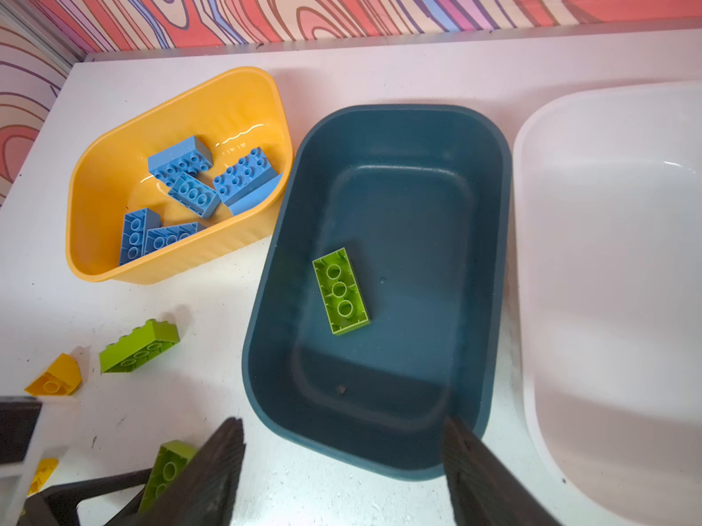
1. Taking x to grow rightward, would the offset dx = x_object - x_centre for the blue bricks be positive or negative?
negative
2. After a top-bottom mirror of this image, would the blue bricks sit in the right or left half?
left
